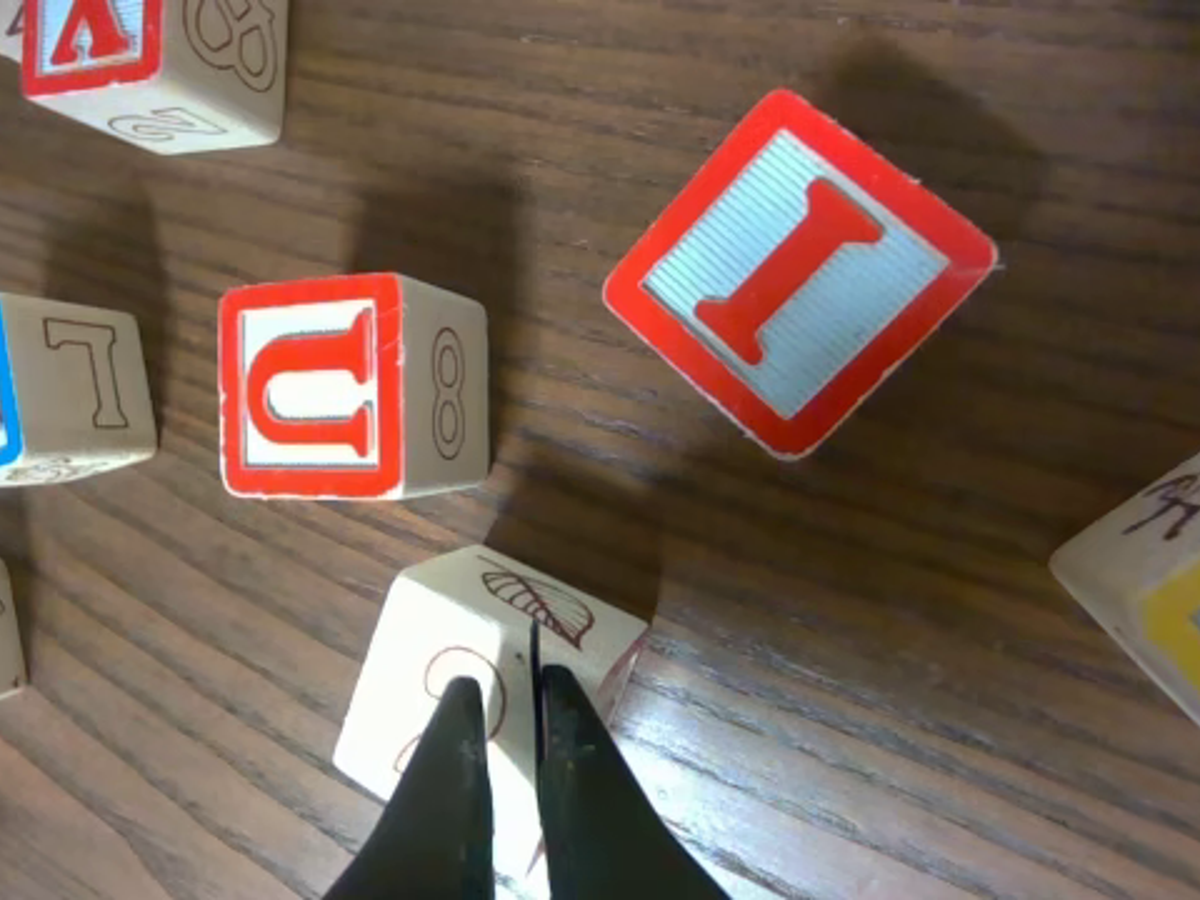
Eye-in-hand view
[request] Range to the yellow cube seen at <1178, 571>?
[reply] about 7 cm
[request] Is the red-lettered cube seen at <351, 351>'s width under 8.9 cm? Reply YES or NO.
[reply] YES
[request] depth from camera for the red-lettered cube seen at <351, 351>
[reply] about 11 cm
